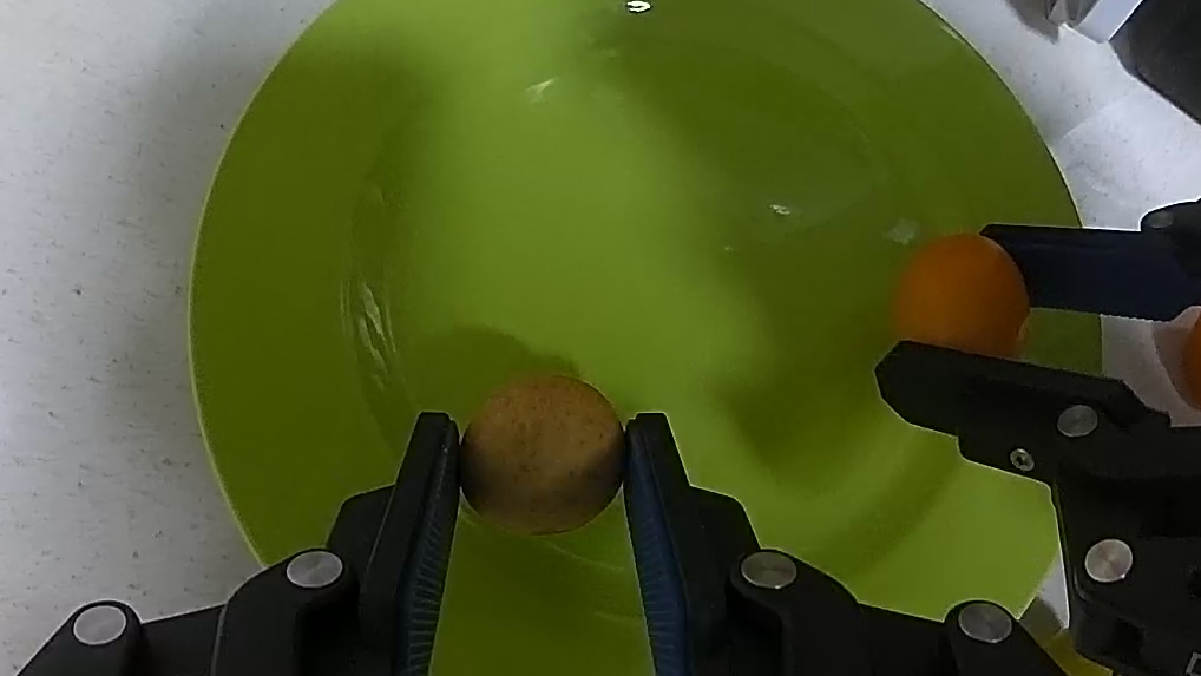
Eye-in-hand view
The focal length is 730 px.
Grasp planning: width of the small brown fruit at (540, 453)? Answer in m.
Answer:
0.026 m
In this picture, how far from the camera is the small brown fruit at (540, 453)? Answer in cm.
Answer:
11.0 cm
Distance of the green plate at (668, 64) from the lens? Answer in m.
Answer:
0.190 m
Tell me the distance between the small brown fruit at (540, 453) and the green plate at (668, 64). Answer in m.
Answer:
0.120 m
